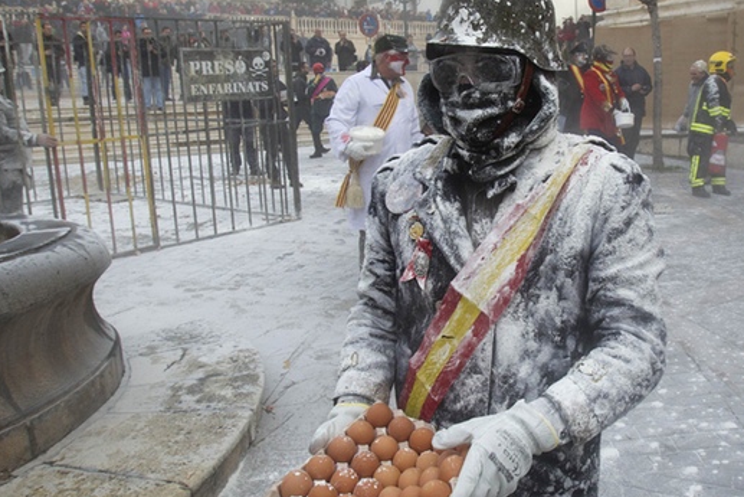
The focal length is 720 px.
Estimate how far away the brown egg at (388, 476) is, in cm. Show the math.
Edges: (373, 475), (400, 475)
True size ≈ 6.0 cm
Size in pixels = 400 − 373 = 27 px
Distance from the camera = focal length × true size ÷ size in pixels = 720 × 6.0 ÷ 27 = 160.0 cm
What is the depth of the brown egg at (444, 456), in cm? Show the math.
Edges: (437, 456), (459, 453)
True size ≈ 4.8 cm
Size in pixels = √((459 − 437)² + (456 − 453)²) = 22 px
Distance from the camera = focal length × true size ÷ size in pixels = 720 × 4.8 ÷ 22 = 157.1 cm
